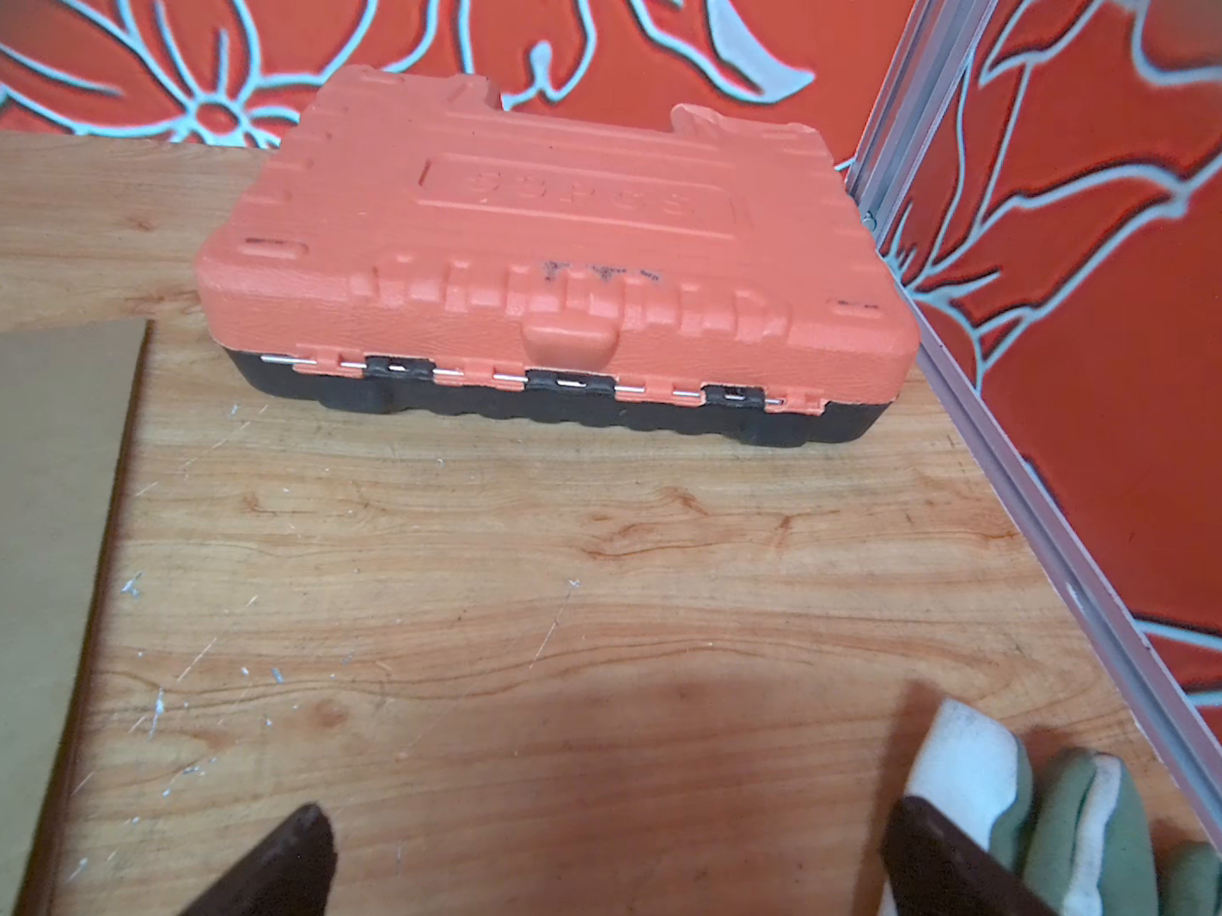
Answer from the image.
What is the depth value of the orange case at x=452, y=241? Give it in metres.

roughly 0.218 m

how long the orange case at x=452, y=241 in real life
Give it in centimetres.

roughly 25.7 cm

